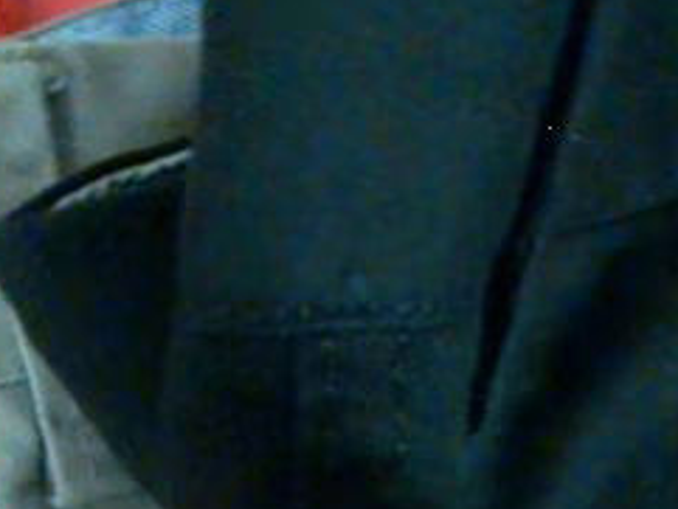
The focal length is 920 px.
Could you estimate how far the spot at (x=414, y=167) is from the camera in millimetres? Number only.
85
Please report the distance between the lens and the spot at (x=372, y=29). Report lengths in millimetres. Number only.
83
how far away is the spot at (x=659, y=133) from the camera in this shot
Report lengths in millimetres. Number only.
122
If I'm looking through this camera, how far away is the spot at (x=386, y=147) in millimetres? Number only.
83
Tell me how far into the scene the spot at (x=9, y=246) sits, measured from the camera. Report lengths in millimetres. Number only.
94
